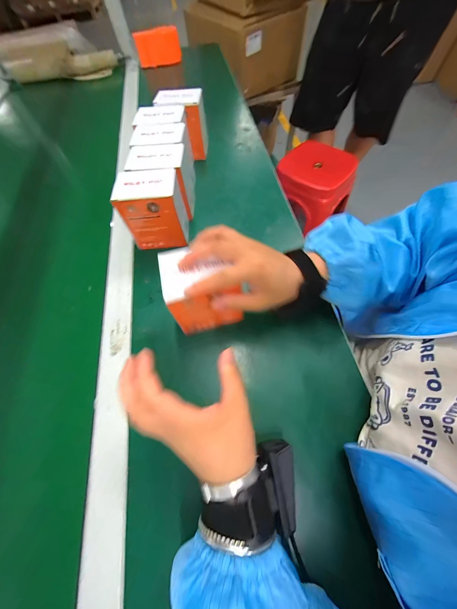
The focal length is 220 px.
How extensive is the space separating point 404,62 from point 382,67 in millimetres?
92

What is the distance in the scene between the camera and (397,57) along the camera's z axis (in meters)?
0.808

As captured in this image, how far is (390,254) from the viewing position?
274 mm

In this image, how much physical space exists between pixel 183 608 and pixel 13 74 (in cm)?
134.9

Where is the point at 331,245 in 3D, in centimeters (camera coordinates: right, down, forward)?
(12.1, -6.9, 26.4)

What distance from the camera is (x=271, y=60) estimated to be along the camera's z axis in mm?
1047

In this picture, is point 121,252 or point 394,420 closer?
point 394,420

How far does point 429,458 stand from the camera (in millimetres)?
175

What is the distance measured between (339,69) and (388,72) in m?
0.266

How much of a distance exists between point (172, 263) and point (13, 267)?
22.01 inches

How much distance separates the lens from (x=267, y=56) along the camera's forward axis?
3.336ft

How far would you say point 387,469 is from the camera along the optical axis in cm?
17.2

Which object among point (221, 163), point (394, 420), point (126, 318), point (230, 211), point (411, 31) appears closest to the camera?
point (394, 420)

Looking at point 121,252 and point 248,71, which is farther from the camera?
point 248,71

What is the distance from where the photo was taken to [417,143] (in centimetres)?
133.5

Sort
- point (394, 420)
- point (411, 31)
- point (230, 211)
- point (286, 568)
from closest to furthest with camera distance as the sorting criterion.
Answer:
point (286, 568) < point (394, 420) < point (230, 211) < point (411, 31)

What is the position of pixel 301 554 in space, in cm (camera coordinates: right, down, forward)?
(7.0, 23.9, 21.4)

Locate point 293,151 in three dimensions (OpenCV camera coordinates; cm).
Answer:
(26.9, -63.2, 92.1)

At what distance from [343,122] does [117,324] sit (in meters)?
1.334

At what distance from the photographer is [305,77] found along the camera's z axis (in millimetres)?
854

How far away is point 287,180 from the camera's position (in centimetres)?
88.0

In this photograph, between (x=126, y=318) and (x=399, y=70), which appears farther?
(x=399, y=70)

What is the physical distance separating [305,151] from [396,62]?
430mm
